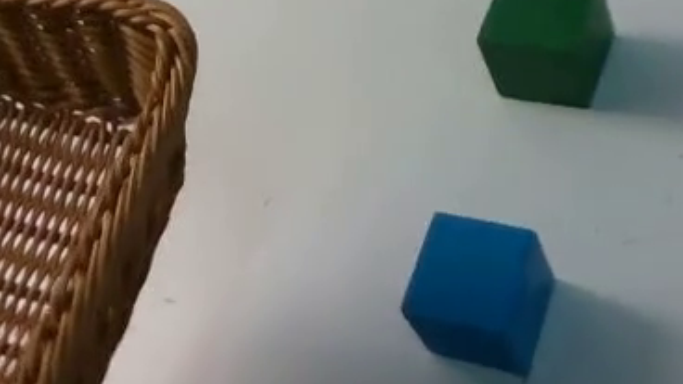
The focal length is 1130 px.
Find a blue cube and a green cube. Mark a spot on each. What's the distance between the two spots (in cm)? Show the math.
Blue cube: pixel (481, 284), depth: about 48.5 cm
Green cube: pixel (546, 30), depth: about 54.8 cm
Difference across the image: about 12.5 cm
Depth difference = 54.8 - 48.5 = 6.3 cm
Straight-line distance = sqrt(difference across the image^2 + depth difference^2) = sqrt(12.5^2 + 6.3^2) = 14.0 cm
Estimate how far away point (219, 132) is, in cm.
64.5
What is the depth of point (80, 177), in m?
0.478
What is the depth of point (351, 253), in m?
0.575
